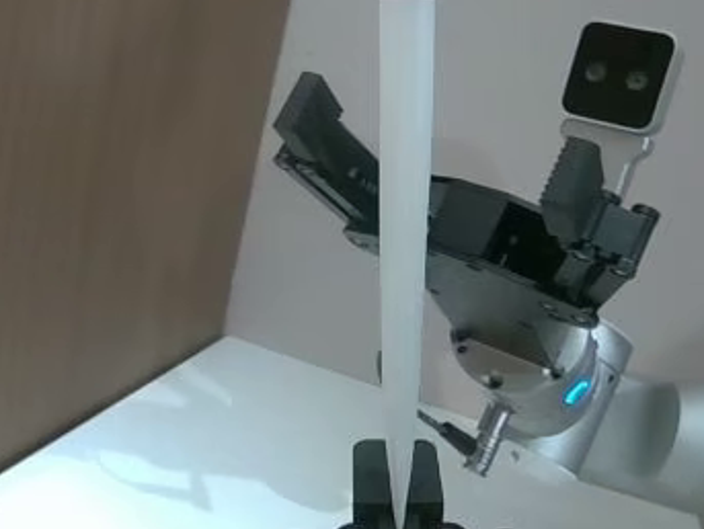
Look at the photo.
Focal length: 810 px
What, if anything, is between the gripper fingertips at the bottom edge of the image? A long, thin white object resembling a straw
How far does the spot at pixel (x=159, y=226) lie from the point of view of this shot? 65.2 cm.
Give me the range from the camera to the straw seen at (x=405, y=185). 14.5 cm.
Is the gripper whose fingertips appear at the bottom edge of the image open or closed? Almost fully closed
Could you work out the distance between the straw seen at (x=405, y=185) and the spot at pixel (x=159, y=226)? 53.3 cm.
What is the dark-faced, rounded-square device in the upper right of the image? A camera with two lenses
i need the depth for the spot at pixel (x=286, y=357) 86.5 cm.
